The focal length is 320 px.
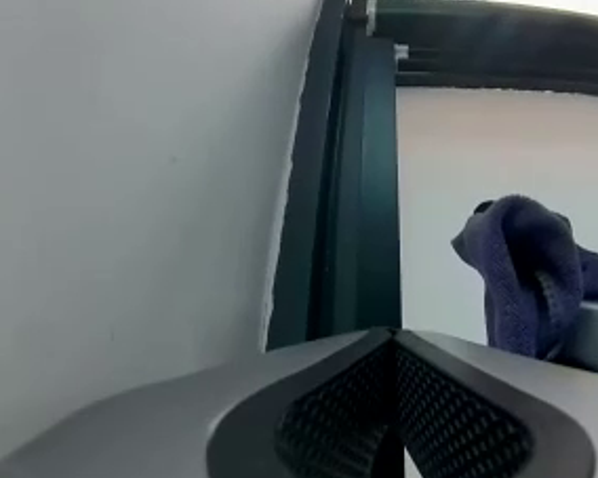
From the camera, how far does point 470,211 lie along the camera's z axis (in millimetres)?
310

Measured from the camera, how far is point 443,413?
0.265 feet

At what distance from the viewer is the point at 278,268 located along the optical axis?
23.9 centimetres

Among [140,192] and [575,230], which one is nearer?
[140,192]

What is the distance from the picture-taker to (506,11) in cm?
26.3

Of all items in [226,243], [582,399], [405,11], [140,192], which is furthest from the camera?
[405,11]

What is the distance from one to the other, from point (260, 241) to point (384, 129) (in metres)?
0.149

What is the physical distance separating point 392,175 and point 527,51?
0.255 m

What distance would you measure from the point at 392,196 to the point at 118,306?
0.656ft

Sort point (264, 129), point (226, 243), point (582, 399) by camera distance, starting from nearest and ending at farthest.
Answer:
1. point (582, 399)
2. point (226, 243)
3. point (264, 129)

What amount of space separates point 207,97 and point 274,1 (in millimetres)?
139

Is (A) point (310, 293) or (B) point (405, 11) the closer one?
(A) point (310, 293)

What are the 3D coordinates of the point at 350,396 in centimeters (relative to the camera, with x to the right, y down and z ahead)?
(1.3, 4.7, 9.1)

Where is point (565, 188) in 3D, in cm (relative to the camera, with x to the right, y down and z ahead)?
(30.9, -5.1, 28.6)

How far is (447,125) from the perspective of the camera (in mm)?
351

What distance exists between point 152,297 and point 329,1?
406mm

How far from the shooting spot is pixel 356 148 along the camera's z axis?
0.270 meters

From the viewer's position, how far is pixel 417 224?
12.64 inches

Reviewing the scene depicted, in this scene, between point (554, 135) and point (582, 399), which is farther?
point (554, 135)

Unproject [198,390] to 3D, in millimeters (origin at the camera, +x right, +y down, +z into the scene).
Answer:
(-26, 39, 82)

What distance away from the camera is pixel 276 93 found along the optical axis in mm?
249

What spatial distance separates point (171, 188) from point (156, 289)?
4.4 cm

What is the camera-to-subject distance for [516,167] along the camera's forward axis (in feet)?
1.020
